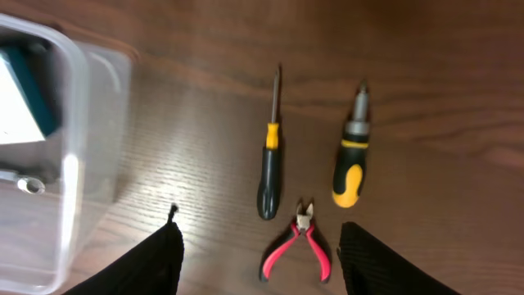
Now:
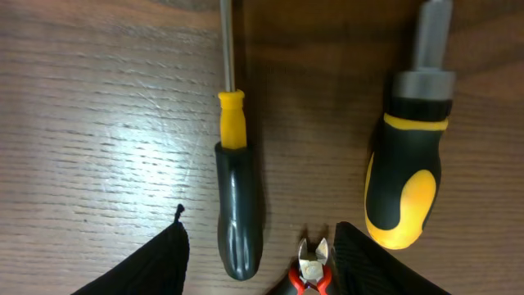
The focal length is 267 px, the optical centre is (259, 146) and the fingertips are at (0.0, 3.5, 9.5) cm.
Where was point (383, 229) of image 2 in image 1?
[339, 193]
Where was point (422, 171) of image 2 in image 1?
[356, 164]
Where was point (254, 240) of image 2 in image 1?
[276, 198]
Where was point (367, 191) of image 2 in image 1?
[332, 176]
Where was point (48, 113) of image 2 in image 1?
[187, 126]
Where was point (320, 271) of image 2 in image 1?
[308, 223]
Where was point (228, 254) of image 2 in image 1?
[262, 202]
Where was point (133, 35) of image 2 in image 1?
[233, 96]
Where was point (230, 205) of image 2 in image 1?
[266, 175]
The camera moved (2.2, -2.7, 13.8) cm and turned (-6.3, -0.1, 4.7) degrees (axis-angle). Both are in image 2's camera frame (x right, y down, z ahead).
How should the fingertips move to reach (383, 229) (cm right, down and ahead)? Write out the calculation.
In image 1: (339, 193)
Lens distortion: small
Corrected for the turn = (339, 193) rotated by (6.3, 0.1, -4.7) degrees = (341, 157)
Disparity in y = 157 - 229 = -72 px
Pixels from centre = 157 - 146 = 11 px
Depth = (focal length * move down - pixels from centre * move ahead) / disparity = (267 * (-2.7) - 11 * 13.8) / (-72) = (-720.9 - 151.8) / (-72) = -872.7 / (-72) = 12.1 cm
Right of the camera = (x - centre x) * depth / focal length = (383 - 259) * 12.1 / 267 = 5.6 cm
Down from the camera = (y - centre y) * depth / focal length = (229 - 146) * 12.1 / 267 = 3.8 cm
Offset = (right, down, depth) - fingertips = (5.6, 3.8, 12.1) - (0.0, 3.5, 9.5) = (5.6, 0.3, 2.6) cm
If I closed now, would that point be between the fingertips? no
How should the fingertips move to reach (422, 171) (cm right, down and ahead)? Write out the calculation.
In image 1: (356, 164)
Lens distortion: small
Corrected for the turn = (356, 164) rotated by (6.3, 0.1, -4.7) degrees = (356, 127)
Disparity in x = 356 - 422 = -66 px
Pixels from centre = 356 - 259 = 97 px
Depth = (focal length * move right - pixels from centre * move ahead) / disparity = (267 * 2.2 - 97 * 13.8) / (-66) = (587.4 - 1338.6) / (-66) = -751.2 / (-66) = 11.4 cm
Right of the camera = (x - centre x) * depth / focal length = (422 - 259) * 11.4 / 267 = 7.0 cm
Down from the camera = (y - centre y) * depth / focal length = (171 - 146) * 11.4 / 267 = 1.1 cm
Offset = (right, down, depth) - fingertips = (7.0, 1.1, 11.4) - (0.0, 3.5, 9.5) = (7.0, -2.4, 1.9) cm
If I closed now, would that point be between the fingertips? no
